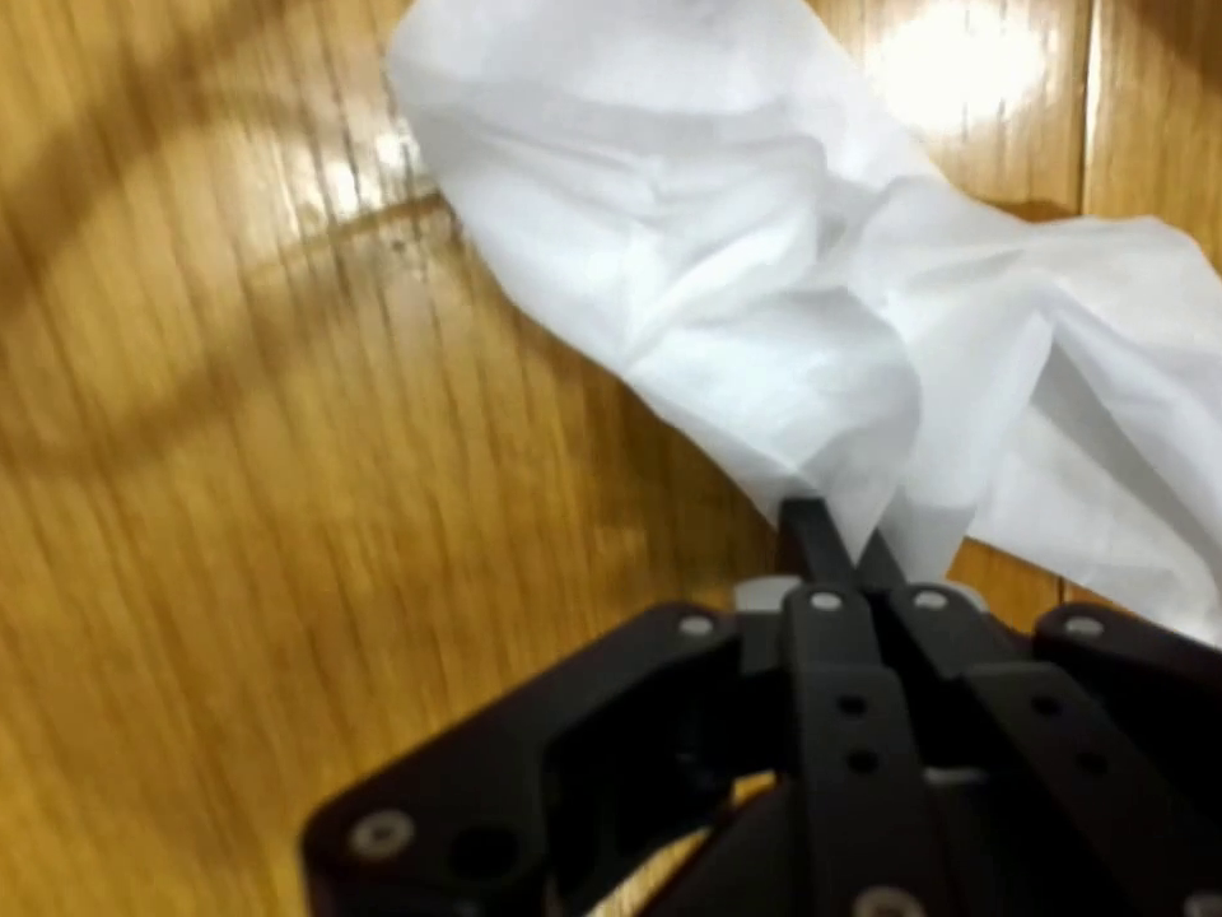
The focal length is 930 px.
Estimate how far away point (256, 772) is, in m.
0.20
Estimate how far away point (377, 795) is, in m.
0.09
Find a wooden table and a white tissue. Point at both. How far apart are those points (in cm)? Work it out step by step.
Wooden table: pixel (211, 637), depth: about 19.2 cm
White tissue: pixel (747, 255), depth: about 15.5 cm
Offset across the image: about 12.7 cm
Depth offset = 19.2 - 15.5 = 3.7 cm
Total distance = sqrt(offset across the image^2 + depth offset^2) = sqrt(12.7^2 + 3.7^2) = 13.2 cm
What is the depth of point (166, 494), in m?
0.18
